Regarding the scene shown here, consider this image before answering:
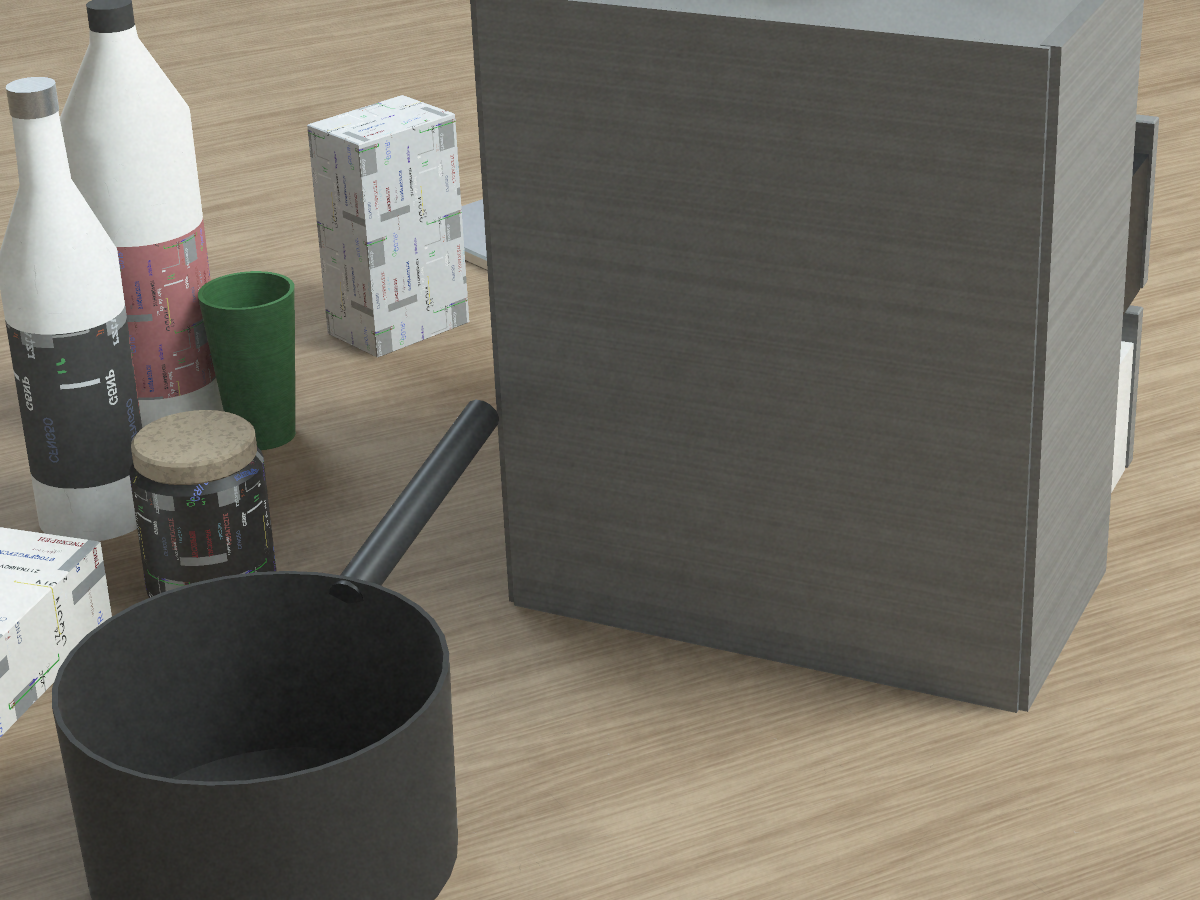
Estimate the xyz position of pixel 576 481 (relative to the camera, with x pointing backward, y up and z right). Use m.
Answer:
(-1.428, -0.019, -0.014)

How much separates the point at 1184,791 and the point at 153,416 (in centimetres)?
76.7

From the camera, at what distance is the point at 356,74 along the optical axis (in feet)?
7.967

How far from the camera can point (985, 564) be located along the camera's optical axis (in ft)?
4.364

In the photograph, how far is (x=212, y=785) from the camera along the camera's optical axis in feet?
3.711

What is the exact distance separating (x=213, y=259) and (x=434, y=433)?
394 millimetres

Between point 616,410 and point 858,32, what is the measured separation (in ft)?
0.920

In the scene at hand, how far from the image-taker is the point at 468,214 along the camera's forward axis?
6.706 ft

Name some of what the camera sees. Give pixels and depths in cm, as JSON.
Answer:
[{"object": "box", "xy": [389, 224], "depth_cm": 178.7}, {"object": "pot", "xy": [270, 714], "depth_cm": 134.4}]

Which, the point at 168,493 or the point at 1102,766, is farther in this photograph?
the point at 168,493

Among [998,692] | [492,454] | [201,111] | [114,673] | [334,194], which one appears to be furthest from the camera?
[201,111]

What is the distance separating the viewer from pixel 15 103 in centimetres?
147.2

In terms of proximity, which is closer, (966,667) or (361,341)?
(966,667)

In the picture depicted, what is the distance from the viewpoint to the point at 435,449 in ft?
4.548

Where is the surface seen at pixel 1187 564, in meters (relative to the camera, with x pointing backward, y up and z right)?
(-1.503, -0.071, 0.366)

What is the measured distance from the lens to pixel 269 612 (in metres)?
1.316

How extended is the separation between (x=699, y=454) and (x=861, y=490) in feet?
0.322

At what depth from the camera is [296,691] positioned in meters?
1.338
